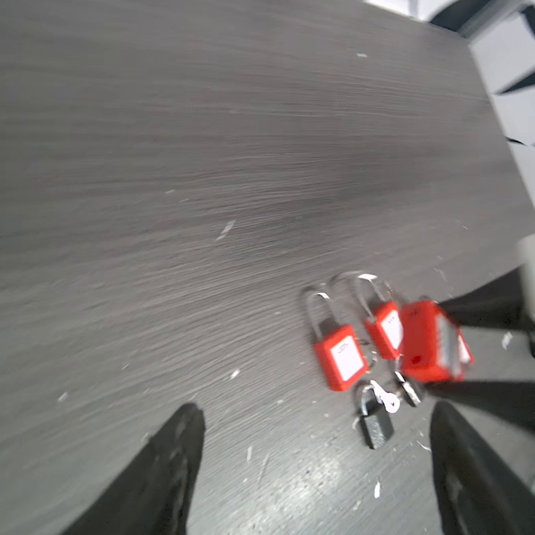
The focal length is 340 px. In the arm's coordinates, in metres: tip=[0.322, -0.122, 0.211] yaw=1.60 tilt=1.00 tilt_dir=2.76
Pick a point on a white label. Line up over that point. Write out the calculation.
White label: pixel (346, 354)
Going straight down, the gripper lands at: (164, 406)
Offset right in the image ≈ 0.154 m
Offset up in the image ≈ 0.039 m
Image right, in the arm's axes = (cos(yaw), sin(yaw)) = (cos(1.60), sin(1.60)) = (-0.029, 1.000)
Image up, in the arm's axes = (-sin(yaw), cos(yaw)) = (-1.000, -0.029)
Move = offset right * image right + offset up * image up = 0.154 * (-0.029, 1.000) + 0.039 * (-1.000, -0.029) = (-0.043, 0.153) m
Goal = tip + move = (0.322, -0.122) + (-0.043, 0.153) = (0.279, 0.031) m
Length of the move = sqrt((-0.043)^2 + 0.153^2) = 0.159 m
Lined up already (within 0.02 m)? 0.159 >= 0.02, so no
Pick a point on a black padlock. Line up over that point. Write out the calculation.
Black padlock: pixel (376, 422)
Going straight down, the gripper lands at: (164, 406)
Offset right in the image ≈ 0.197 m
Offset up in the image ≈ -0.018 m
Image right, in the arm's axes = (cos(yaw), sin(yaw)) = (cos(1.60), sin(1.60)) = (-0.029, 1.000)
Image up, in the arm's axes = (-sin(yaw), cos(yaw)) = (-1.000, -0.029)
Move = offset right * image right + offset up * image up = 0.197 * (-0.029, 1.000) + (-0.018) * (-1.000, -0.029) = (0.012, 0.198) m
Goal = tip + move = (0.322, -0.122) + (0.012, 0.198) = (0.334, 0.076) m
Length of the move = sqrt(0.012^2 + 0.198^2) = 0.198 m
Lined up already (within 0.02 m)? 0.198 >= 0.02, so no
